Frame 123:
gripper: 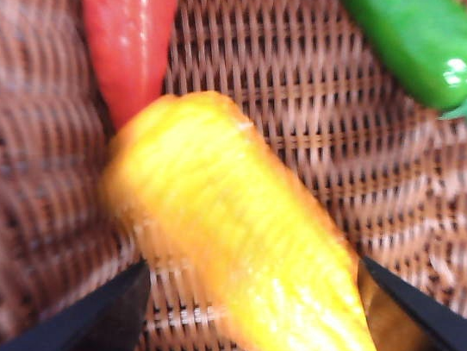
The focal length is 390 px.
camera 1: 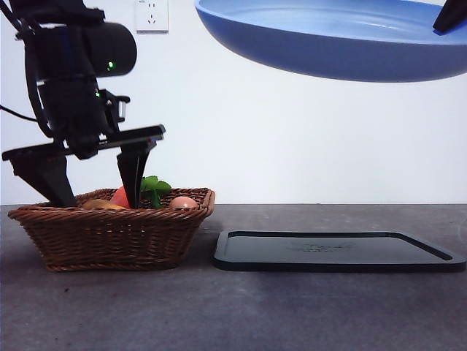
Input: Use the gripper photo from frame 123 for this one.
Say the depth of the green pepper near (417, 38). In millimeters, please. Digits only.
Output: 139
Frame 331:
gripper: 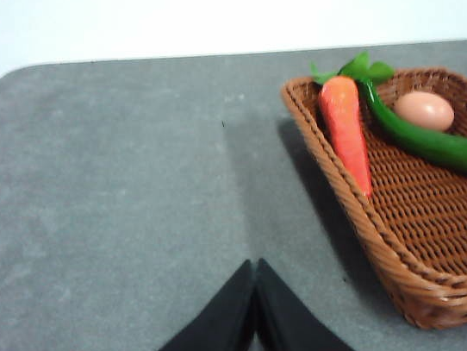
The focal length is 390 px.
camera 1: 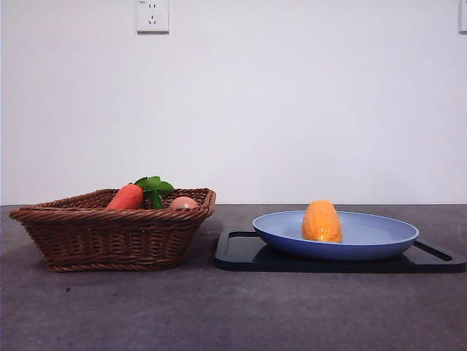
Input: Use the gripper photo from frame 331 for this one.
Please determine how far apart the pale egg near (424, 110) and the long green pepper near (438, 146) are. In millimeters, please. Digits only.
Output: 56
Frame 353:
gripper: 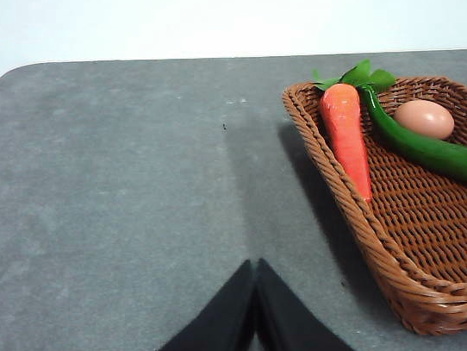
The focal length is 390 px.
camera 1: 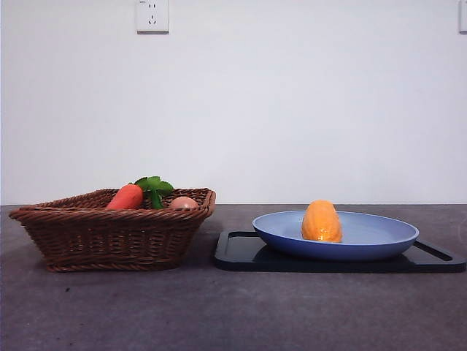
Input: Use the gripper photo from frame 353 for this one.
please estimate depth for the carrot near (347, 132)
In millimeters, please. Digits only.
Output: 357
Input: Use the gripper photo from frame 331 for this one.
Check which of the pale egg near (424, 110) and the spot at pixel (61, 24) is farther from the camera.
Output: spot at pixel (61, 24)
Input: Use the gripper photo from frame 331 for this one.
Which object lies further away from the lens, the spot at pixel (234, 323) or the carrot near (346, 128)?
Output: carrot near (346, 128)
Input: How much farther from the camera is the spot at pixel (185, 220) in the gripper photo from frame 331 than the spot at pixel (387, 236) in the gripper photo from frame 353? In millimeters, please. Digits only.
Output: 120
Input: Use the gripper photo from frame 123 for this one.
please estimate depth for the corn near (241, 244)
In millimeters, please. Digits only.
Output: 121
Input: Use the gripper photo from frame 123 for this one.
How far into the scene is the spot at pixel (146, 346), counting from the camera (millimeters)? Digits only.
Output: 166
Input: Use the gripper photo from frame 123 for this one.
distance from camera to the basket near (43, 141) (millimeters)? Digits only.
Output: 114
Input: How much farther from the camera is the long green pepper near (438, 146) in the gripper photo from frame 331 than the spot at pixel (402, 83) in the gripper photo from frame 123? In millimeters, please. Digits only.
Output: 189
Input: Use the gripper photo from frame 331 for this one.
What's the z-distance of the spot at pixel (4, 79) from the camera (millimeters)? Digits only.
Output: 666
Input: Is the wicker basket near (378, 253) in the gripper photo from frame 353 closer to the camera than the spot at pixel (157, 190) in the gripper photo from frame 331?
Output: Yes
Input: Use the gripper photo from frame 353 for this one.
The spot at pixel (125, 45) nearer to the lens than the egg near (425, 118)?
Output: No
